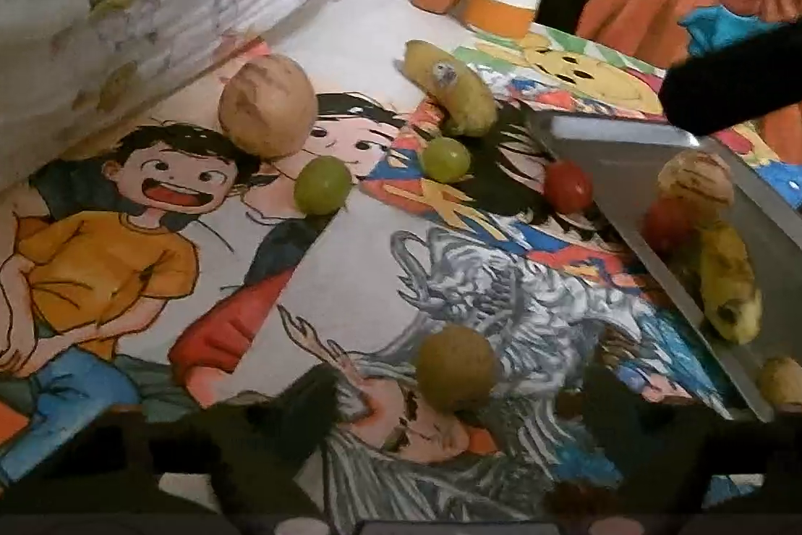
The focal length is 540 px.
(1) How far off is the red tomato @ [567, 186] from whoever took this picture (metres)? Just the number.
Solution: 0.289
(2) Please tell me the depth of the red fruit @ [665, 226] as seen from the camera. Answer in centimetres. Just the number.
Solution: 28.5
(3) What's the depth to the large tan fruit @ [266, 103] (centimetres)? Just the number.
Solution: 23.5
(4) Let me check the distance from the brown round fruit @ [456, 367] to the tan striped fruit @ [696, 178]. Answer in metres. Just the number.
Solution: 0.208
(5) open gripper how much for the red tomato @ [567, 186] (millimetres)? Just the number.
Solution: 28
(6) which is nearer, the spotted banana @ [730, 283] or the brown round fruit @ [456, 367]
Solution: brown round fruit
